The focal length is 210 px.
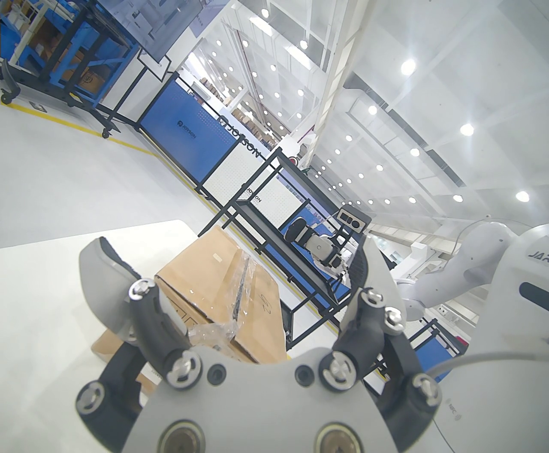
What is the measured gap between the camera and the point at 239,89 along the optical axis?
492.1cm

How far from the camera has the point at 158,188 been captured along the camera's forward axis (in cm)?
236.8

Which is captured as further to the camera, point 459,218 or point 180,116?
point 459,218

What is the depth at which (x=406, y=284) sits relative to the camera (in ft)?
2.058

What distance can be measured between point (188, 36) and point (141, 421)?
4.151m

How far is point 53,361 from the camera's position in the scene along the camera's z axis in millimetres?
223

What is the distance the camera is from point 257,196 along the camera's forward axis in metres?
3.253

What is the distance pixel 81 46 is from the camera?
1938mm

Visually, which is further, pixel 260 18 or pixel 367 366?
pixel 260 18

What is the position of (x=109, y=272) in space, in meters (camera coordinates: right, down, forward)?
(-0.057, 0.016, 0.074)

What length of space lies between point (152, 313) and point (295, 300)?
3.155 m

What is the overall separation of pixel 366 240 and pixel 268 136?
5465 mm

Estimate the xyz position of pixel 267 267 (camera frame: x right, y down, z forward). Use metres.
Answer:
(0.080, 0.573, 3.132)

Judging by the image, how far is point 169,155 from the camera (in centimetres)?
342.0

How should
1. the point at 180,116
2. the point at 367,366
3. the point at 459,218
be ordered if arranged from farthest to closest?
the point at 459,218 > the point at 180,116 > the point at 367,366

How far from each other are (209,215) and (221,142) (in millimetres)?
1220

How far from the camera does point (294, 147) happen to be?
4698 millimetres
